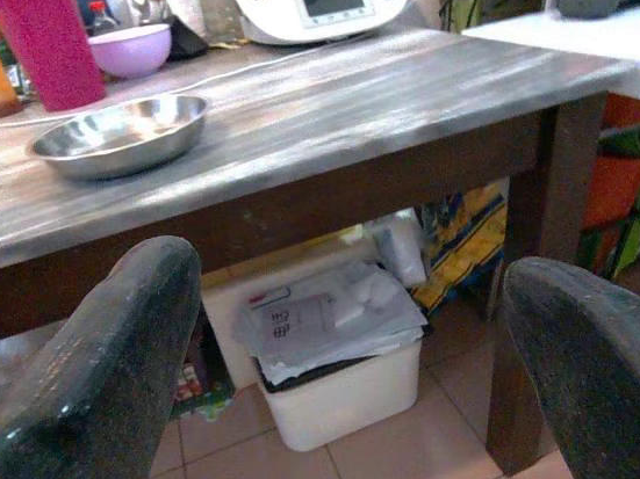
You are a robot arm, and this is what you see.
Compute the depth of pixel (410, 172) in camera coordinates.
Roughly 0.418 meters.
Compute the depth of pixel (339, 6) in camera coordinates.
Roughly 0.706 meters.
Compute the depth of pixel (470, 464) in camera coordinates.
Roughly 0.863 meters.
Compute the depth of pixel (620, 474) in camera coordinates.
Roughly 0.066 meters.
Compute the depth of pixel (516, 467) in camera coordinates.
Roughly 0.827 meters.
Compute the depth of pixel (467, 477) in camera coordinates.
Roughly 0.845 meters.
